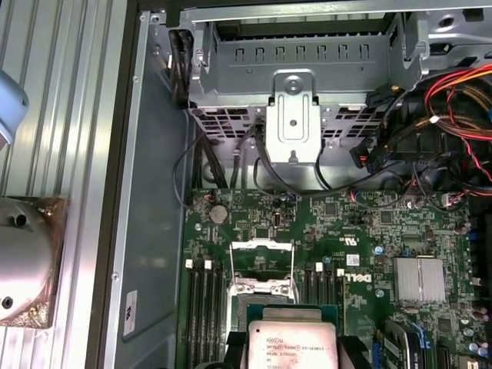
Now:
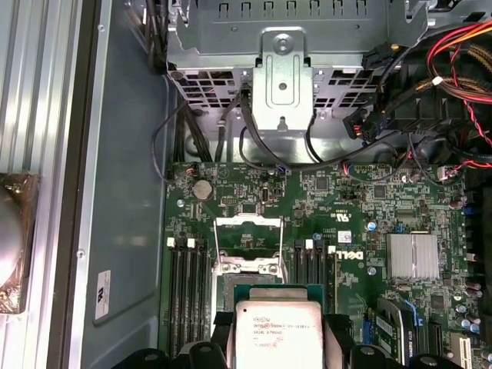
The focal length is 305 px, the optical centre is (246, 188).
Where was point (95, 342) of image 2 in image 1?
[123, 357]
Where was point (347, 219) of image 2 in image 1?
[355, 243]
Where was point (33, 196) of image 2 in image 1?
[62, 218]
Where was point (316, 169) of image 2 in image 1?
[325, 196]
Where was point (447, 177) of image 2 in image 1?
[450, 203]
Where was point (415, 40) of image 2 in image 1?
[412, 85]
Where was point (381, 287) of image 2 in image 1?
[389, 309]
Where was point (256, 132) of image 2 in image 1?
[269, 163]
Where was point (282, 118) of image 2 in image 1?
[293, 151]
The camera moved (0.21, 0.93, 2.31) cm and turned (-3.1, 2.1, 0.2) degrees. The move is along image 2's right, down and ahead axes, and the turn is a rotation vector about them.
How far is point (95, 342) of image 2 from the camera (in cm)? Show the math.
Match in image 1: (123, 357)
Lens distortion: small
Without the rotation = (123, 357) rotated by (3.1, -2.1, -0.2) degrees = (114, 339)
Parallax in x = 114 - 95 = 19 px
Pixels from centre = 114 - 246 = -132 px
Depth = (focal length * move right - pixels from centre * move ahead) / parallax = (305 * 0.21 - (-132) * 2.31) / 19 = (64.05 - (-304.92)) / 19 = 368.97 / 19 = 19.4 cm
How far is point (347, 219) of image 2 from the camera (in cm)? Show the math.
Match in image 1: (355, 243)
Lens distortion: small
Without the rotation = (355, 243) rotated by (3.1, -2.1, -0.2) degrees = (342, 225)
Parallax in y = 225 - 219 = 6 px, too small to triangulate
Estimated depth: about 30.7 cm
